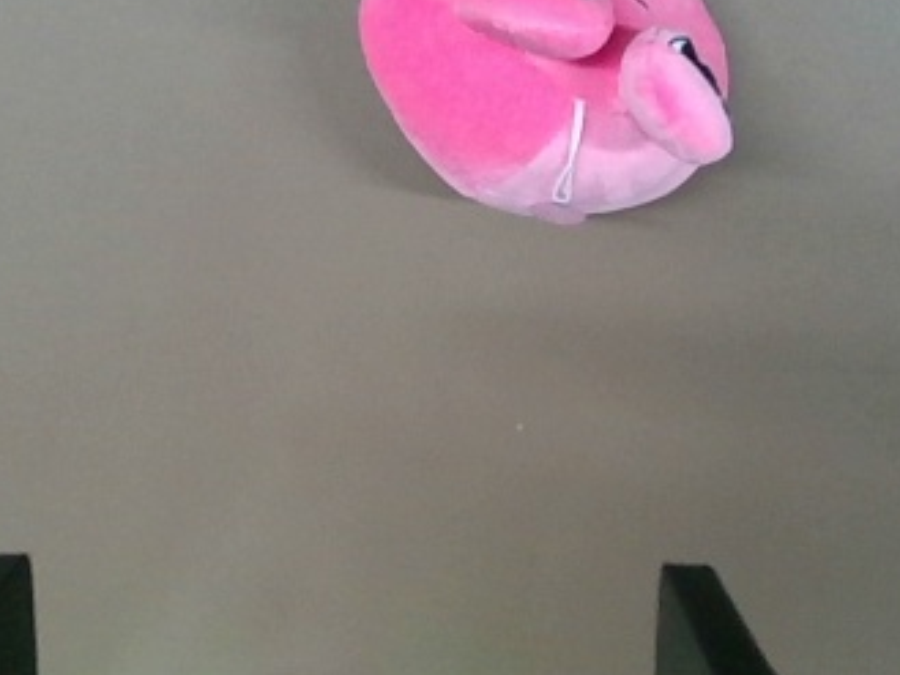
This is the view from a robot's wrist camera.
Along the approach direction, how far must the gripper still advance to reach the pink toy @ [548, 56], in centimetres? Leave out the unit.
28.4
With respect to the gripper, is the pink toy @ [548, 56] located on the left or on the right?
right
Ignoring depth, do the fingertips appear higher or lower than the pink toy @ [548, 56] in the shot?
lower
